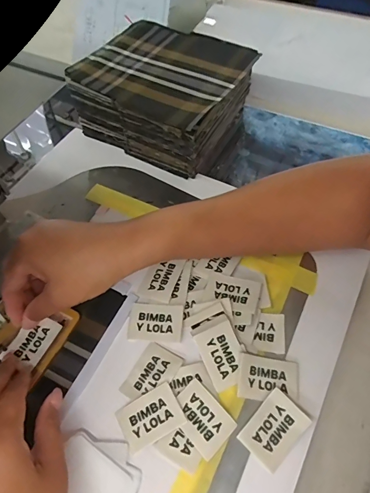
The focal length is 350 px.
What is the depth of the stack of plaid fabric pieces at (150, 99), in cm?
43.0
